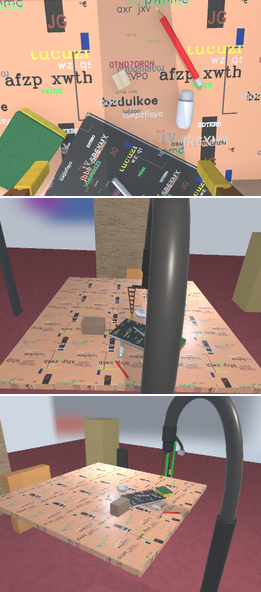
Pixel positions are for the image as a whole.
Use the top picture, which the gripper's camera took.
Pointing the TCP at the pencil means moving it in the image up.
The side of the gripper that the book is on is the right.
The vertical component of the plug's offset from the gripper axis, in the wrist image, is 1 mm up.
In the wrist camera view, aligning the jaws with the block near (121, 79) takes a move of 3 mm left and 39 mm up.
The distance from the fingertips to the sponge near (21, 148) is 188 mm.
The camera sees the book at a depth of 297 mm.
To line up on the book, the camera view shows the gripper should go down.
